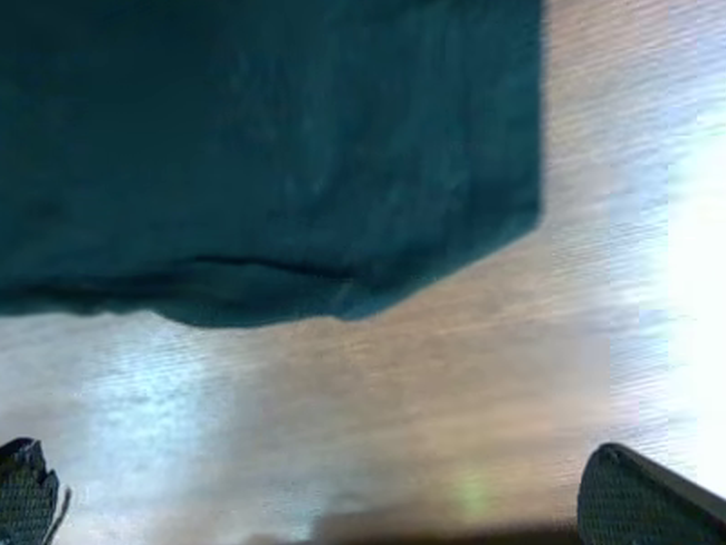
Which is nearer to us in this shot, the spot at pixel (697, 62) or the spot at pixel (616, 290)?
(A) the spot at pixel (616, 290)
(B) the spot at pixel (697, 62)
Answer:
(B)
The spot at pixel (105, 364) to the spot at pixel (697, 62), how far?
(A) 13.2 cm
(B) 27.4 cm
Answer:
(B)
From the camera's point of view, is the spot at pixel (605, 475) or the spot at pixel (6, 277) farther away?
(A) the spot at pixel (6, 277)
(B) the spot at pixel (605, 475)
Answer:
(A)
